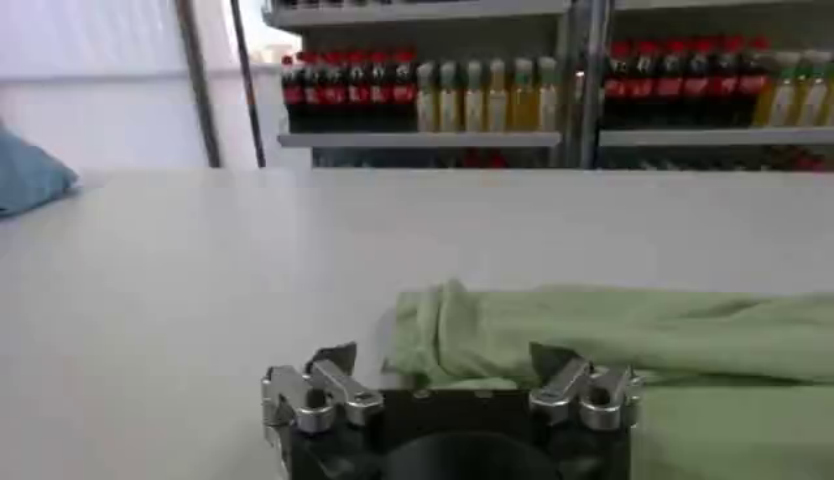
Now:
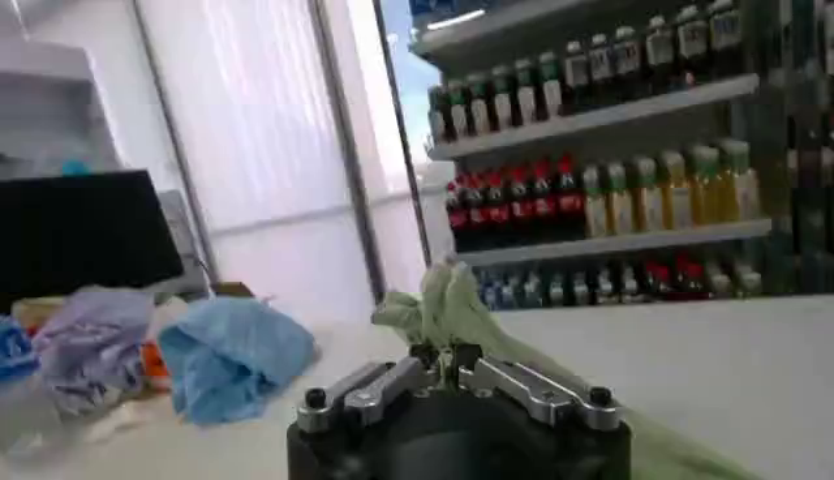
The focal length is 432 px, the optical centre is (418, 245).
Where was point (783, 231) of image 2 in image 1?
[566, 144]
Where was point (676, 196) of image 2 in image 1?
[494, 101]
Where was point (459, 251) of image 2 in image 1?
[292, 131]
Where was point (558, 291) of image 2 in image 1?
hidden
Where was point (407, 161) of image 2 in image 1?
[236, 19]
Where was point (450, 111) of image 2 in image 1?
out of view
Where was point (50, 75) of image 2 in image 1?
out of view
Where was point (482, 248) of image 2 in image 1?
[316, 130]
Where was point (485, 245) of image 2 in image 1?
[318, 127]
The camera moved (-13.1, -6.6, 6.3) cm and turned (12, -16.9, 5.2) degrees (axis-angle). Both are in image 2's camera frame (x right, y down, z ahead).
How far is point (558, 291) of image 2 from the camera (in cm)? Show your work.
In image 1: hidden, so can't triangulate
Estimated depth ≈ 132.8 cm
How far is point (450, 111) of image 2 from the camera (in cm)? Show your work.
In image 1: out of view, so can't triangulate
Estimated depth ≈ 137.1 cm
